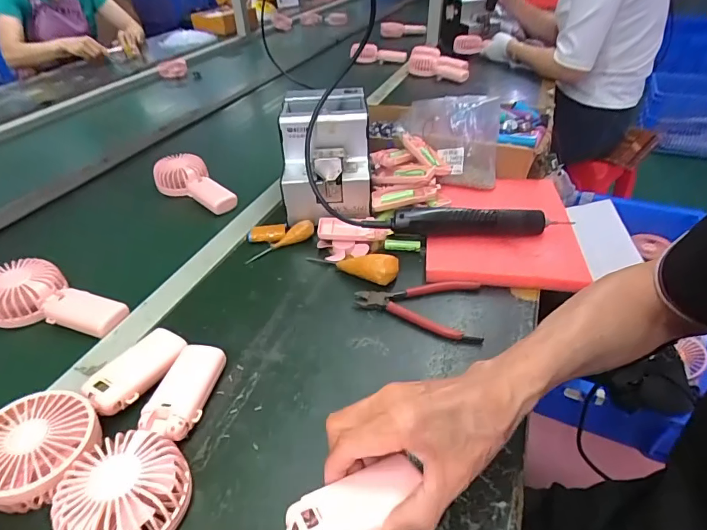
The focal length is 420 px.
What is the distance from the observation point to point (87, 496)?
0.962 ft

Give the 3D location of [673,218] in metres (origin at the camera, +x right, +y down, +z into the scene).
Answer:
(0.688, -0.100, 0.907)

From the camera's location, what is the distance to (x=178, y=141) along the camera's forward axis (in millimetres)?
999

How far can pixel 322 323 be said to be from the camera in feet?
1.569

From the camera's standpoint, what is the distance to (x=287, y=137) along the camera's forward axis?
579 millimetres

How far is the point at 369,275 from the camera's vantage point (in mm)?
509

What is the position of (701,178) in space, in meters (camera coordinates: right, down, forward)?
(1.477, -0.368, 1.788)

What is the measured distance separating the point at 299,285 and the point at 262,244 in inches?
4.05

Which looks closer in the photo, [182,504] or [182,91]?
[182,504]

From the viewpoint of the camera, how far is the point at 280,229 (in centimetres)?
59.3

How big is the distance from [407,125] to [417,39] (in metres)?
0.887

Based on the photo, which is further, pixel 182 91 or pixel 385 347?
pixel 182 91

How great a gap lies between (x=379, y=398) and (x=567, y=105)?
108.3 cm

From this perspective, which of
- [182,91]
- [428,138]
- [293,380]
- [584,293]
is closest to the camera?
[584,293]

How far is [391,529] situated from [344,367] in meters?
0.188

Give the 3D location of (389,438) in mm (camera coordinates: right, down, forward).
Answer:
(24, 112, 274)

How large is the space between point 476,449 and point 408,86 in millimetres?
991

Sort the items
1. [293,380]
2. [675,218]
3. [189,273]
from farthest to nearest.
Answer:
[675,218] > [189,273] > [293,380]

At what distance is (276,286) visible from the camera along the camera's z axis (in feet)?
1.744

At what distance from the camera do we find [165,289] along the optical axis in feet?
1.700

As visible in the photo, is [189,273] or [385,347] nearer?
[385,347]

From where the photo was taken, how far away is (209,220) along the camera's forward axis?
0.723 m

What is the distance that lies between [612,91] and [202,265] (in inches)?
42.09
